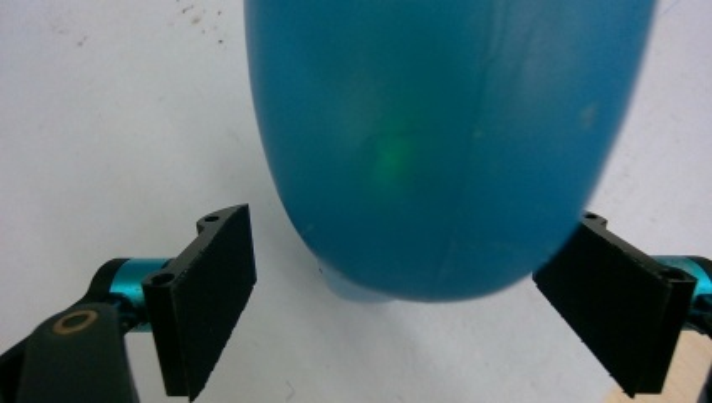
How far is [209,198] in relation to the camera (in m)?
0.197

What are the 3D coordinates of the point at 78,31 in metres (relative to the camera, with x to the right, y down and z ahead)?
(-0.169, -0.104, 0.221)

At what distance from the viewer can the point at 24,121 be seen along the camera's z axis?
0.204m

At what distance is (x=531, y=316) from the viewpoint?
0.620 ft

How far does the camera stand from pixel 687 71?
23.6 centimetres

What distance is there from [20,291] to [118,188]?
66mm

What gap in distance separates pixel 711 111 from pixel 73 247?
1.248ft

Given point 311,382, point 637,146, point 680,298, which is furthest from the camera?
point 637,146

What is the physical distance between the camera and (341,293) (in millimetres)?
186

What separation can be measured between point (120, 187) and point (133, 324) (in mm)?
155

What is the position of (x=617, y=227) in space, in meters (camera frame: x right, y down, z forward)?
(0.148, 0.015, 0.205)

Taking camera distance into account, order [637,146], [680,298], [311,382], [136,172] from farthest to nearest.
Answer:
1. [637,146]
2. [136,172]
3. [311,382]
4. [680,298]

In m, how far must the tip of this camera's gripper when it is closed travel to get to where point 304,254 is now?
0.089

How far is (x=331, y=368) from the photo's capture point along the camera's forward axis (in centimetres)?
17.7

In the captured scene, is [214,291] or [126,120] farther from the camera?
[126,120]

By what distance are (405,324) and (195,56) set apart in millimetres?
197

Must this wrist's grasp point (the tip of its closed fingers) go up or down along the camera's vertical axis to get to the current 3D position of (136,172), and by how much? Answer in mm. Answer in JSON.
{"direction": "up", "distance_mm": 22}

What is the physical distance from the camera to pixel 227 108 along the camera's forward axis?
0.695 feet

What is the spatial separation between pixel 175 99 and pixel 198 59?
30 millimetres

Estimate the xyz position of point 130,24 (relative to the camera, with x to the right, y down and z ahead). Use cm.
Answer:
(-13.9, -10.9, 22.4)

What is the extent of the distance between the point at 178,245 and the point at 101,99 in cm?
10.1

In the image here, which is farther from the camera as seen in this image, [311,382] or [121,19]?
[121,19]

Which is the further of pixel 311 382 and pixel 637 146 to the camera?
pixel 637 146

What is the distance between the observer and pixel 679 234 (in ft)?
0.675

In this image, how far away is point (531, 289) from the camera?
19.3 centimetres

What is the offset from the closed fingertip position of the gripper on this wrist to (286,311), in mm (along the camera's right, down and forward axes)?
(-44, 49, 71)

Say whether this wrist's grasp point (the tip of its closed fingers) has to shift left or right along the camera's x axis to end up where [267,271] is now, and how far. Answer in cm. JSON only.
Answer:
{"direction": "left", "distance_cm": 5.4}
